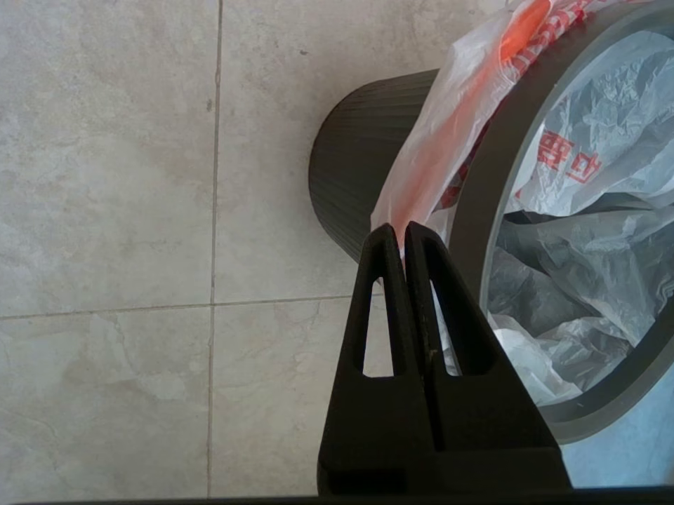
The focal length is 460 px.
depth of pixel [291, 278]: 0.505 metres
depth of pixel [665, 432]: 0.947 metres
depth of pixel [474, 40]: 0.214 metres
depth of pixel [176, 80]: 0.419 metres
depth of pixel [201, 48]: 0.419 metres
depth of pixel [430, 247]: 0.119 metres
